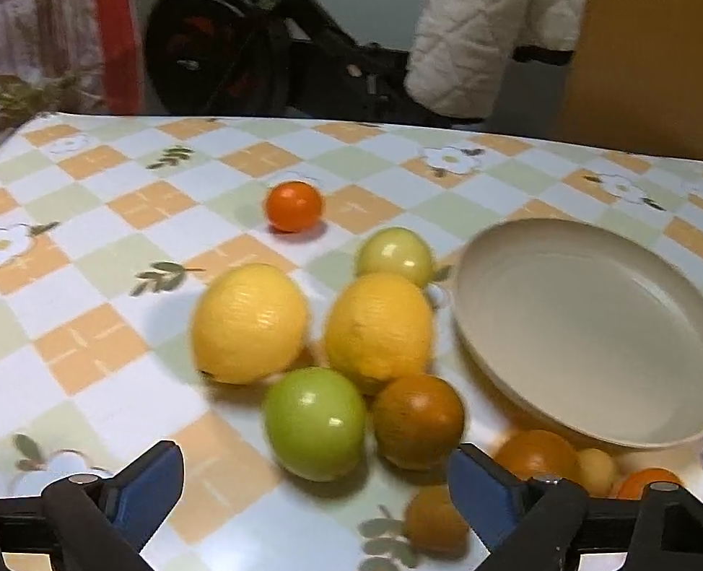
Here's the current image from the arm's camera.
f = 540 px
Am I right that pixel (496, 440) is closer to the camera than pixel (53, 215), or not? Answer yes or no.
yes
Range to pixel (9, 326)? No need to be exact.
11 in
I'm trying to figure out how much farther back pixel (488, 45) is than pixel (668, 404). Any idea? No need to be exact.
20 in
what depth is pixel (649, 515) at
No need to be exact.
3 in
What's the depth to pixel (478, 465)? No need to be exact.
5 in
